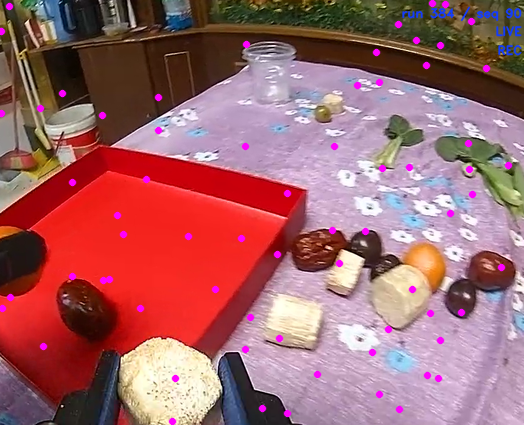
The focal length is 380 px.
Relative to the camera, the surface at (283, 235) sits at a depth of 26.9 cm.
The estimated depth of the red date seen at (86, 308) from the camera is 20.5 cm.
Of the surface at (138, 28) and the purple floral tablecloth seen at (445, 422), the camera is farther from the surface at (138, 28).
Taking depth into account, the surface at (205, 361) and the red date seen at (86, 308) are 13.3 cm apart.
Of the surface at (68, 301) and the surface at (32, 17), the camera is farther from the surface at (32, 17).
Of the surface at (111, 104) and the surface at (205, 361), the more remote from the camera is the surface at (111, 104).
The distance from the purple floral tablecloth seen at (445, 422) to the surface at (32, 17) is 219.7 cm.
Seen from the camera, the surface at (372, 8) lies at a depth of 121.6 cm.
